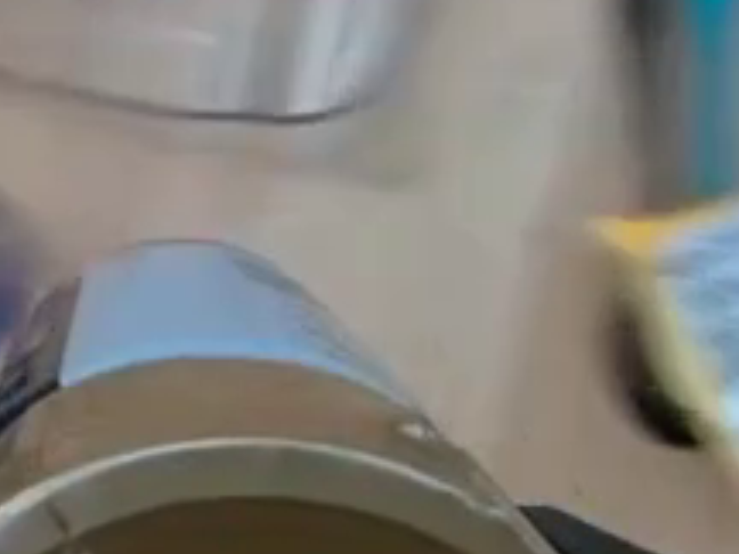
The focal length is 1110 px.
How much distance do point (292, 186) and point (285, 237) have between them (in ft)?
0.062

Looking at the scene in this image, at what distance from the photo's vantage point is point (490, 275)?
1.333 ft

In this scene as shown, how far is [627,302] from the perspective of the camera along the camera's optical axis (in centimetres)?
40.5

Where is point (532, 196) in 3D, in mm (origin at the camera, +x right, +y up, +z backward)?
(53, 27, -408)

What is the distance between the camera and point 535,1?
0.414 m

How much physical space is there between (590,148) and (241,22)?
130mm

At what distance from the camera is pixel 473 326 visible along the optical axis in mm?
405

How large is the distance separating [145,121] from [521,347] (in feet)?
0.515

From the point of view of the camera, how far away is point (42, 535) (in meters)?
0.071

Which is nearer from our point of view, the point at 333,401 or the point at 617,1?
the point at 333,401

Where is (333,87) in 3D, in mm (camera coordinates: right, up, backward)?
(-15, 68, -413)

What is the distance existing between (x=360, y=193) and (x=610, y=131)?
85 mm

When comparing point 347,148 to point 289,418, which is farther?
point 347,148

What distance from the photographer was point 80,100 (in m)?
0.413

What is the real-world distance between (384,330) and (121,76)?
0.445 ft

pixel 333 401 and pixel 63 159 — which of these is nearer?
pixel 333 401

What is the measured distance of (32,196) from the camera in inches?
16.13

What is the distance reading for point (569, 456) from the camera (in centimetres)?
40.1

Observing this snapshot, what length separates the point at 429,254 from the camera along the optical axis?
407 mm

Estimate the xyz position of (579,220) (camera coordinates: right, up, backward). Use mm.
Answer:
(68, 18, -407)

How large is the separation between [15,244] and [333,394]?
34.1 centimetres
